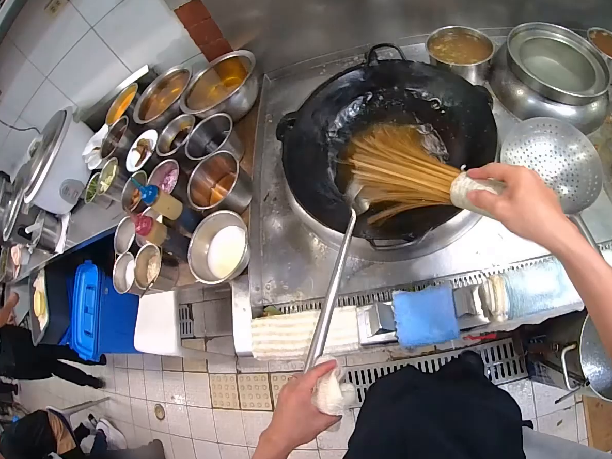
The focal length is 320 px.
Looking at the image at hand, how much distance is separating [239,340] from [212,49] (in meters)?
1.00

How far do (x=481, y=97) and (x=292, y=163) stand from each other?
44.0 cm

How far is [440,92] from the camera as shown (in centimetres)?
64.5

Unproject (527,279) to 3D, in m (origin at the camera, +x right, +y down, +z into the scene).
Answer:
(0.395, 0.091, 0.465)

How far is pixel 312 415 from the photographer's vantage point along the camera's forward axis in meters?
0.39

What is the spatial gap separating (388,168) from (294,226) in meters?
0.40

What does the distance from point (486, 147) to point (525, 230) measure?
1.087 ft

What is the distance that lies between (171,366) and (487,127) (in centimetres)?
204.7

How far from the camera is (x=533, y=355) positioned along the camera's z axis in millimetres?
727

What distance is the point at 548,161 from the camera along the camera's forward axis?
1.919 feet

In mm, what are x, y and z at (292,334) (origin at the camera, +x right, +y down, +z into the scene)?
(-35, 220, 648)

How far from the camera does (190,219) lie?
2.884 feet

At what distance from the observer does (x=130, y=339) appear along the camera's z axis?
1.32m

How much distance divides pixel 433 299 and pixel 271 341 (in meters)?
0.35

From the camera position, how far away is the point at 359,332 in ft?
1.94

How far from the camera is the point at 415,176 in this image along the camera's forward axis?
0.43m

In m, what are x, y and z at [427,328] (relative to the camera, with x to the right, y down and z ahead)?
(0.217, 0.183, 0.531)

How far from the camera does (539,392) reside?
3.137ft
